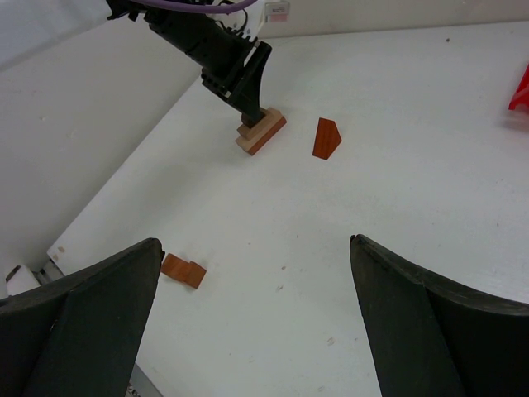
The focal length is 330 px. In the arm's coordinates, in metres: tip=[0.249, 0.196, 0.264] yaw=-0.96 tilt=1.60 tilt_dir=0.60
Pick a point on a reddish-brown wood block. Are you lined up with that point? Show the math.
Reddish-brown wood block: pixel (327, 141)
Spot straight below the gripper: (370, 372)
Gap right in the picture ≈ 0.010 m, ignoring height (the point only appears left of the landing spot because of the viewpoint)
Gap up in the picture ≈ 0.304 m
Picture right, in the arm's axes = (cos(yaw), sin(yaw)) = (cos(-0.96), sin(-0.96)) = (0.574, -0.819)
Picture up, in the arm's axes = (-sin(yaw), cos(yaw)) = (0.819, 0.574)
Move = gap right × picture right + gap up × picture up = 0.010 × (0.574, -0.819) + 0.304 × (0.819, 0.574) = (0.255, 0.166) m
Target = tip + move = (0.249, 0.196) + (0.255, 0.166) = (0.504, 0.362) m
Distance to move = √(0.255² + 0.166²) = 0.304 m
Lined up (within 0.02 m)? 0.304 ≥ 0.02, so no
